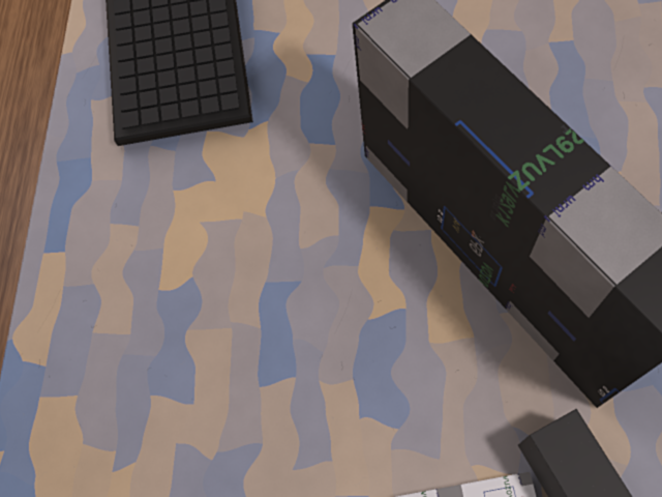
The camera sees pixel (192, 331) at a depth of 658 millimeters.
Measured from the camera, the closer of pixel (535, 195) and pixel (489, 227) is pixel (535, 195).
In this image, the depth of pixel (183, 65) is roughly 738 millimeters.
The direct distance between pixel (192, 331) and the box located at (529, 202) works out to 323 millimeters.
